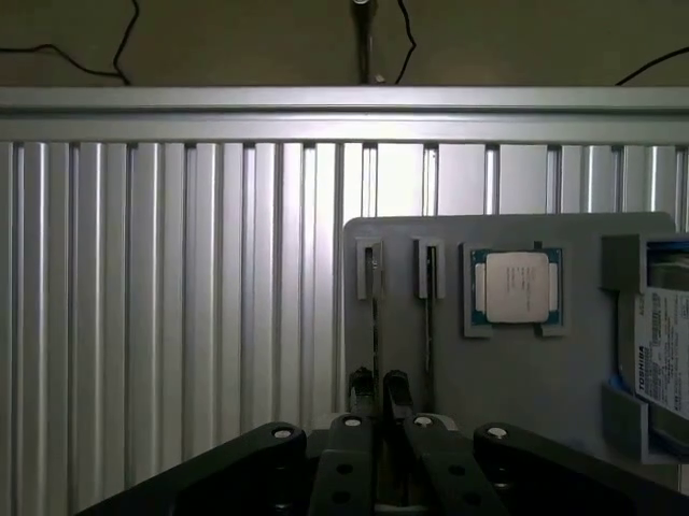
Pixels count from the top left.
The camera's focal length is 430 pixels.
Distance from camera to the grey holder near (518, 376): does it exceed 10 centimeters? Yes.
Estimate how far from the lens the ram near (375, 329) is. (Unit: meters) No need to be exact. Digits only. 0.27
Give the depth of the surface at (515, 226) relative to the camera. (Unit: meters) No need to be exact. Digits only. 0.27
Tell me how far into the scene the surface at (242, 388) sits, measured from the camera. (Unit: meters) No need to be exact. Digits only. 0.28
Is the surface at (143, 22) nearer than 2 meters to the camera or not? Yes.
